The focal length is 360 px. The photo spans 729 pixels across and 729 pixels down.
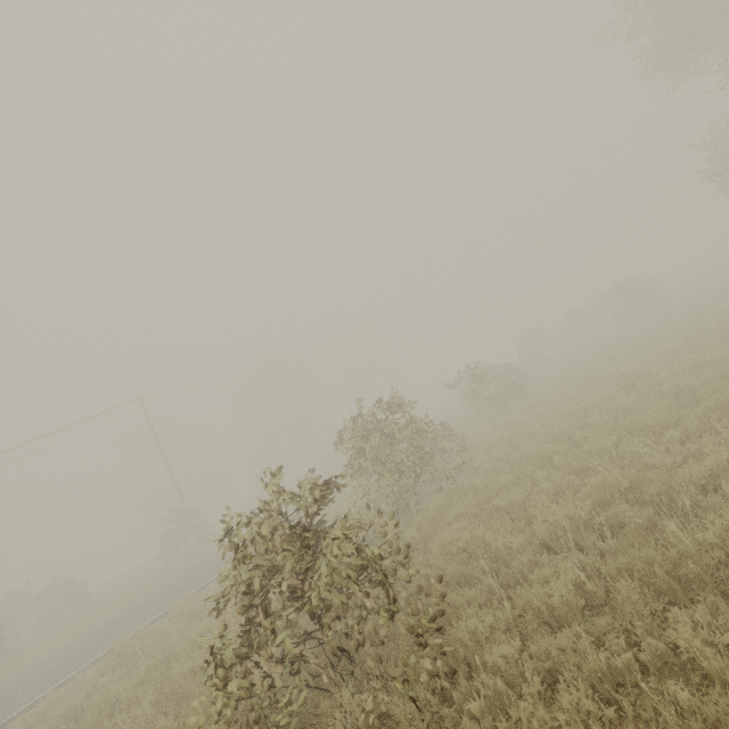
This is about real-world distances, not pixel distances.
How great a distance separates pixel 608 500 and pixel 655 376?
7.67 metres

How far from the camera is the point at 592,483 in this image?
605cm

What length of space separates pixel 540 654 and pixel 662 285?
34536 millimetres

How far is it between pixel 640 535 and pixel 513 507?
3108 mm

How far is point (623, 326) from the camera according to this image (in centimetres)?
2536

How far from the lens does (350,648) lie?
5.45 metres

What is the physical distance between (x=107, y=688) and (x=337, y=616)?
25.8 feet

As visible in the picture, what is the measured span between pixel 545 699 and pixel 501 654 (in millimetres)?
489

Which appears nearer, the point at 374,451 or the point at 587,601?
the point at 587,601

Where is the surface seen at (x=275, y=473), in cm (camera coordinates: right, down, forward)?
(-131, 159, 534)

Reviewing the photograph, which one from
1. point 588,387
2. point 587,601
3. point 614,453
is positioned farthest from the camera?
point 588,387

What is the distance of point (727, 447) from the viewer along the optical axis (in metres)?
5.84

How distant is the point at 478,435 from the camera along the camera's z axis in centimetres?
1545

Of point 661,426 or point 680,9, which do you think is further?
point 680,9

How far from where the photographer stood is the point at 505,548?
5965 mm

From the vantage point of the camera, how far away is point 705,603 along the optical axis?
3777 millimetres

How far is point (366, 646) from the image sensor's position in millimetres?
4188

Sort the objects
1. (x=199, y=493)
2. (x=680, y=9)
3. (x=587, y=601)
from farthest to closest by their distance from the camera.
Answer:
(x=199, y=493) > (x=680, y=9) > (x=587, y=601)

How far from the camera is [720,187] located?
57.5 feet

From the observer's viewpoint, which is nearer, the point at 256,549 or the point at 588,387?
the point at 256,549

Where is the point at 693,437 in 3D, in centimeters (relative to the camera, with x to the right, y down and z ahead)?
(625, 140, 694)
